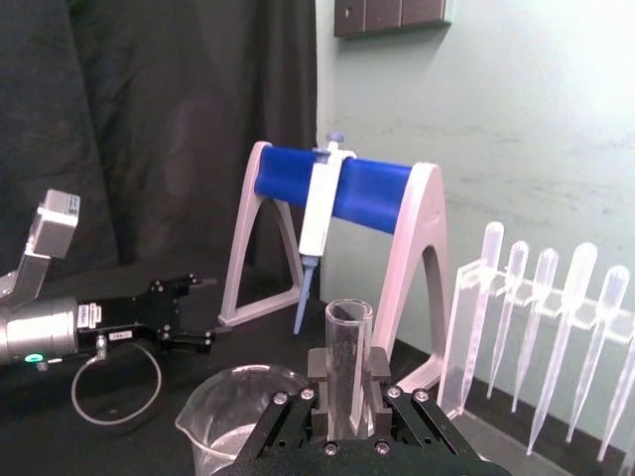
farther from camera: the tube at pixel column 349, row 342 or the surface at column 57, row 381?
the surface at column 57, row 381
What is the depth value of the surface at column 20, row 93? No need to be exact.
619 mm
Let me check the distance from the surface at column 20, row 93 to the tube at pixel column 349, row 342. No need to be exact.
735 mm
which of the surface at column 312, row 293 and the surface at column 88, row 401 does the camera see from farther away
the surface at column 312, row 293
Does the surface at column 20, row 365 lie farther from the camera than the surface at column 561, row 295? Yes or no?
yes
